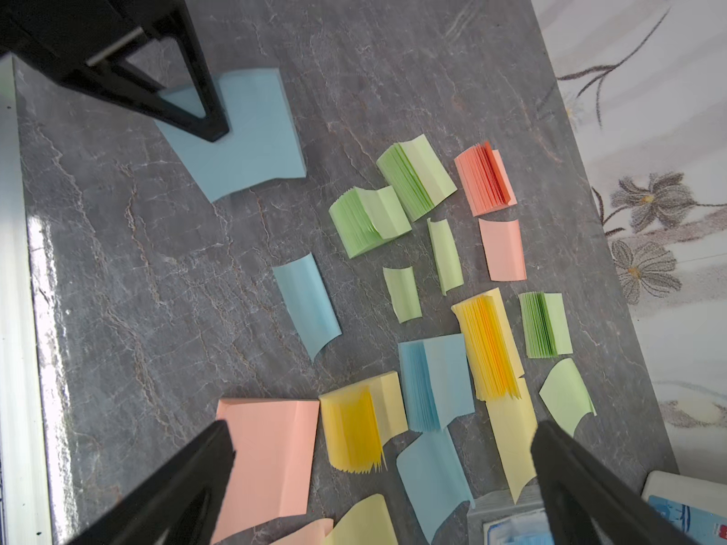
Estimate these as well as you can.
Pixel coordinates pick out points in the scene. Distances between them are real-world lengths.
Between point <540, 169> and point <560, 440>, the distance is 20 in.
Of point <131, 428> and point <343, 23>, the one with the larger depth is point <343, 23>.
Straight-line distance, point <548, 108> to point <307, 462>: 25 in.
The camera is separated from point <473, 418> by 13 in.
From where the picture was taken, point <307, 462> is about 10 in away.
Comparing point <548, 108> and point <560, 440>, the more distant object is point <548, 108>.
In this image, the depth of point <540, 169> is roughly 19 in.
